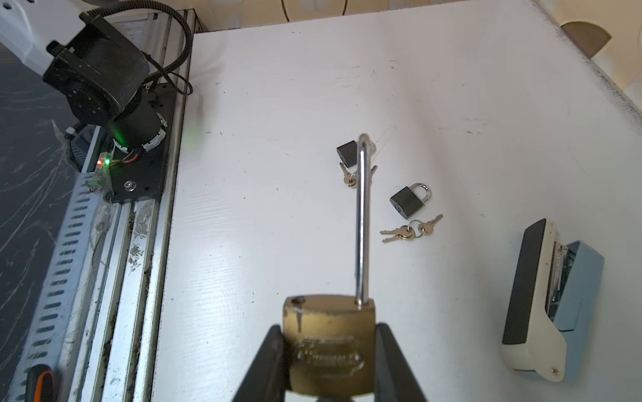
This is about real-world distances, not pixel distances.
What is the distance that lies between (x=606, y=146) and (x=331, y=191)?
40.6cm

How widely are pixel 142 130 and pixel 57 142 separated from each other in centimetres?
15.5

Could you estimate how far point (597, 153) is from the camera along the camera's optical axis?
385 millimetres

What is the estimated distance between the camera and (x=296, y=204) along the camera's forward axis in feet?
1.206

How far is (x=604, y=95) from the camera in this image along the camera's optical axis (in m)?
0.432

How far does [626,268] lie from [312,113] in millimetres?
436

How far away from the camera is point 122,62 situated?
310mm

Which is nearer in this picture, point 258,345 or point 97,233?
point 258,345

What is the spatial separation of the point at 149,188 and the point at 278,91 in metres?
0.236

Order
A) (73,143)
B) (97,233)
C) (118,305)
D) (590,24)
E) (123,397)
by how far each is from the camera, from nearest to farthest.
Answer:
(123,397) < (118,305) < (97,233) < (73,143) < (590,24)

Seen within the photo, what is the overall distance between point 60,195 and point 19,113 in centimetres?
18.9

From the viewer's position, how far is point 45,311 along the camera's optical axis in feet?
1.048

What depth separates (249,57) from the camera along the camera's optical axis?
0.500 meters

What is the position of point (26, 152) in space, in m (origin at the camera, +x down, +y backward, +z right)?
(-0.067, -0.415, -0.423)

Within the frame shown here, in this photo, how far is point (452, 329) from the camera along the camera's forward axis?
0.298m

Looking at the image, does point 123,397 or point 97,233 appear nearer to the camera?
point 123,397

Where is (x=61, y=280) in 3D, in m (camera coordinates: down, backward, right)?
(0.083, -0.333, -0.292)

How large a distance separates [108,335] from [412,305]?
0.324 metres

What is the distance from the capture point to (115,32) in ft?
1.005

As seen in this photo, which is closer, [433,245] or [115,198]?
[433,245]

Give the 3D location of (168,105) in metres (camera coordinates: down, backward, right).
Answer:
(-0.141, -0.437, -0.237)

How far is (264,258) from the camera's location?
0.338 m

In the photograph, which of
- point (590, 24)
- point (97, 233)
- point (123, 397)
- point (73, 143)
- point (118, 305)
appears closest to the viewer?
point (123, 397)
